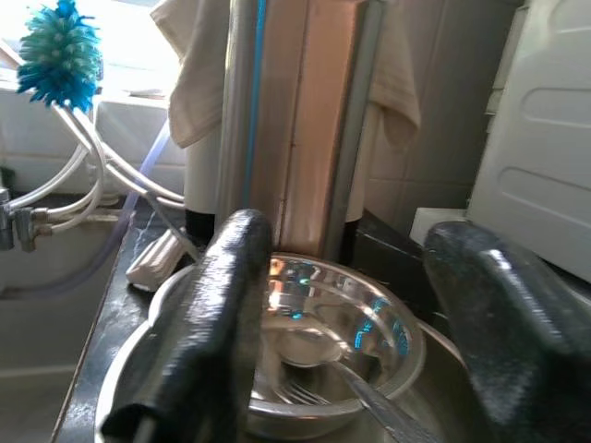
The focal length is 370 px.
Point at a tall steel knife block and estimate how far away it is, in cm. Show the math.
Pixel: (305, 89)
Opposite edges: (222, 119), (360, 130)
Size in pixels = sqrt((360 - 222)**2 + (130 - 119)**2) = 138 px
True size ~ 10.7 cm
Depth = focal length * true size / size in pixels = 370 * 10.7 / 138 = 28.7 cm
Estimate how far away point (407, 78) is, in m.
0.409
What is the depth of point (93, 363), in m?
0.222
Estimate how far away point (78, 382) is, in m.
0.207
